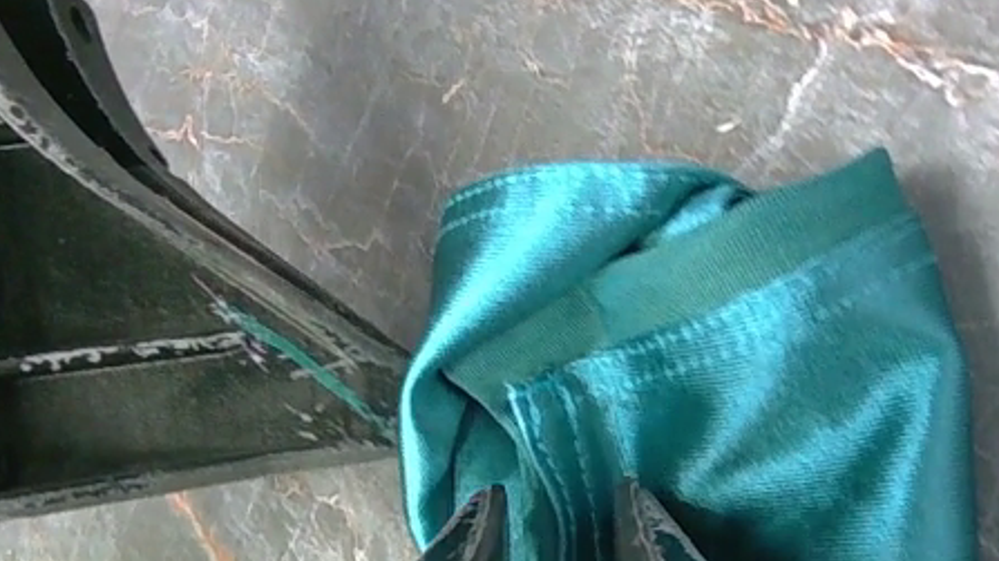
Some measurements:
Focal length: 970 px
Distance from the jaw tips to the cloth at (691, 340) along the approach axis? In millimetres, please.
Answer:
Roughly 13 millimetres.
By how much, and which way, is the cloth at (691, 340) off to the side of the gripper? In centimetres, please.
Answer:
2 centimetres to the right.
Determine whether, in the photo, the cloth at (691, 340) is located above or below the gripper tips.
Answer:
Above.
